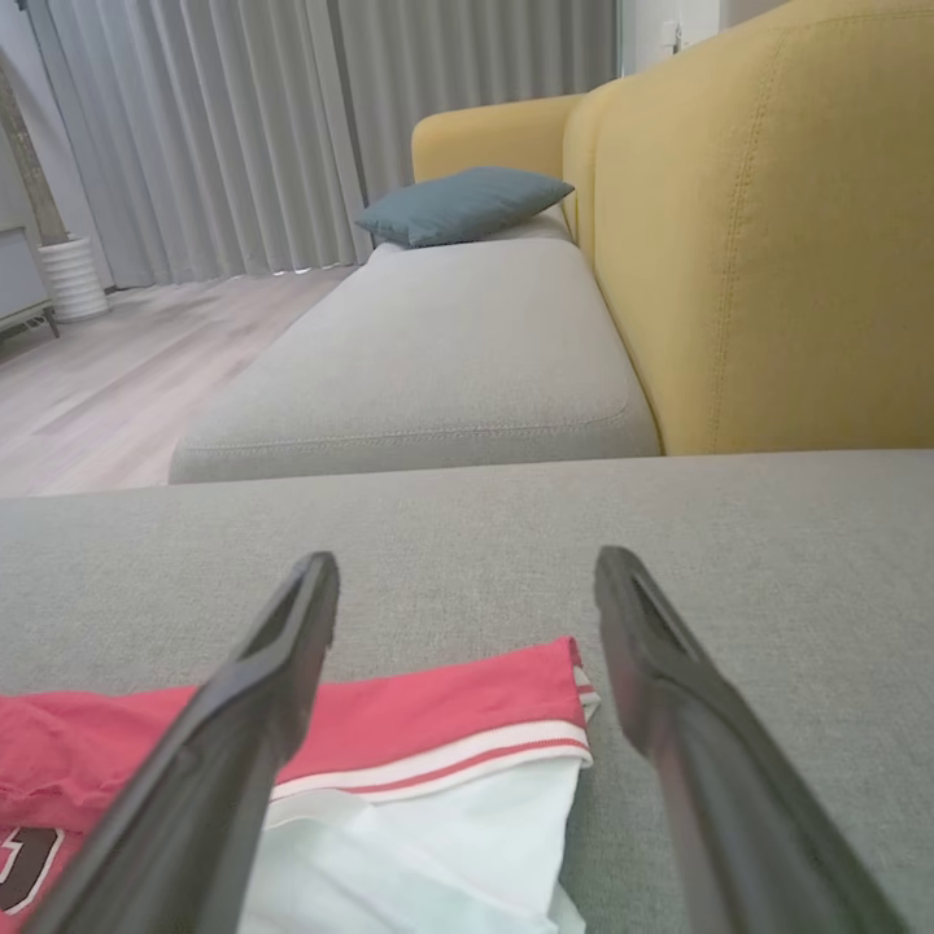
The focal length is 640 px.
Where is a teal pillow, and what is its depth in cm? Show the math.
Location: (453, 209)
Edge pixels: (370, 232), (558, 180)
Size in the image = √((558 − 370)² + (232 − 180)²) = 195 px
Actual size ≈ 53.4 cm
Distance = focal length × actual size / size in the image = 640 × 53.4 / 195 = 175.3 cm
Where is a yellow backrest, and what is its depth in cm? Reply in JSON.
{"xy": [856, 157], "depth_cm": 45.8}
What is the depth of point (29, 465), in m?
1.63
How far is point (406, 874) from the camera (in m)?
0.20
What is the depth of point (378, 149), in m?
3.46
